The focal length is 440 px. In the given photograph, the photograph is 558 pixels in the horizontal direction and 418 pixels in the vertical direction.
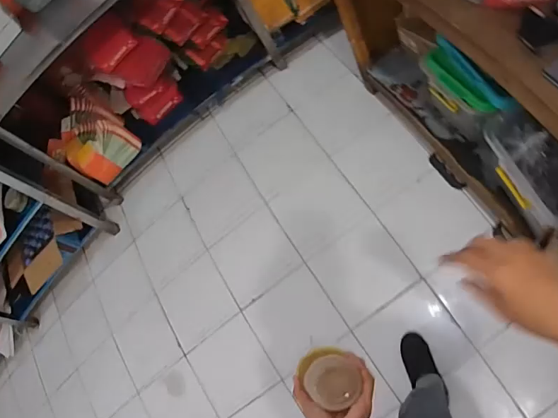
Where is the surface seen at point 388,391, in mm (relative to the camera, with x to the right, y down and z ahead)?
(345, 592, 1296)

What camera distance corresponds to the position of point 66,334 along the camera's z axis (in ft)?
6.632

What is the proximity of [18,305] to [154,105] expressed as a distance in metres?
1.257

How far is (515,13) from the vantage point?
29.19 inches

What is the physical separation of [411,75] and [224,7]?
1.054 m

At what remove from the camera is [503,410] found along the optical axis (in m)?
1.141

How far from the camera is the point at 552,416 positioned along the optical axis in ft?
3.601

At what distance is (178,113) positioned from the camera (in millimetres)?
2071

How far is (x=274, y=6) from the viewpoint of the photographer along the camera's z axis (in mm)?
1813

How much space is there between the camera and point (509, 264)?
1.061ft

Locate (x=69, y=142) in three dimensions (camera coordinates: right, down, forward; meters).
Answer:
(-1.023, -0.351, 1.919)

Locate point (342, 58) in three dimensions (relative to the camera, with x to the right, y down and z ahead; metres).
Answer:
(0.258, -0.699, 1.911)

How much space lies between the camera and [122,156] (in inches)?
75.58

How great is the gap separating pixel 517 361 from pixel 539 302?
1.129 m

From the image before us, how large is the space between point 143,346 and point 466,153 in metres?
1.510

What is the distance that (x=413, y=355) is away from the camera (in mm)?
1281
